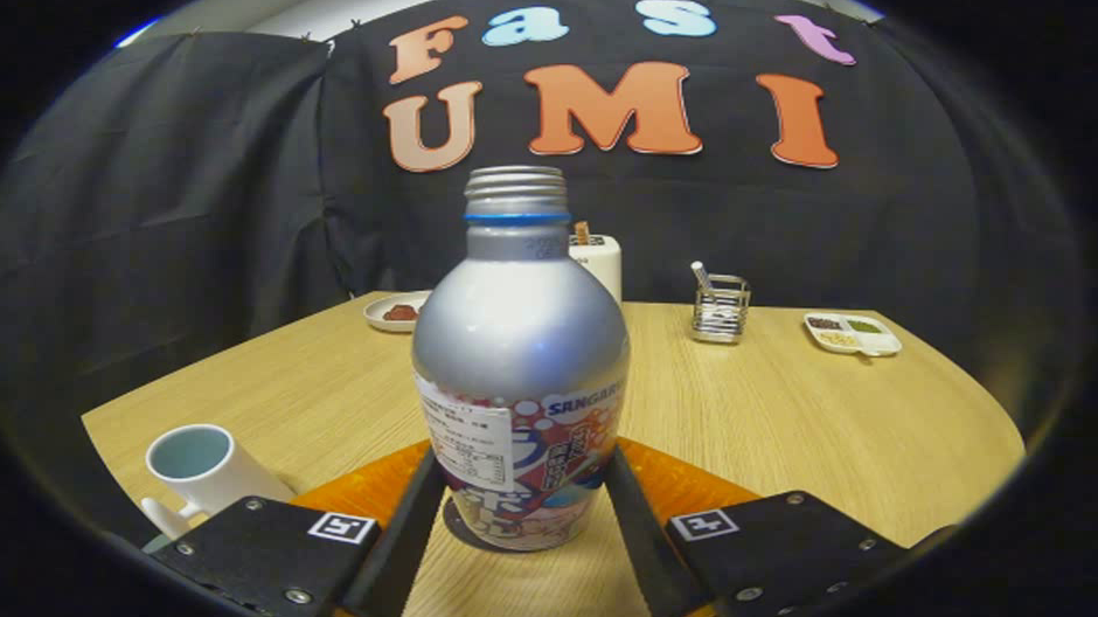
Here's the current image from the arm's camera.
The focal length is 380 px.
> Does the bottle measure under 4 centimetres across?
No.
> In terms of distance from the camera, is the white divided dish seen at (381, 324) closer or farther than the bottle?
Farther.
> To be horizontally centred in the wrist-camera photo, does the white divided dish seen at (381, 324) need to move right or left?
Right.
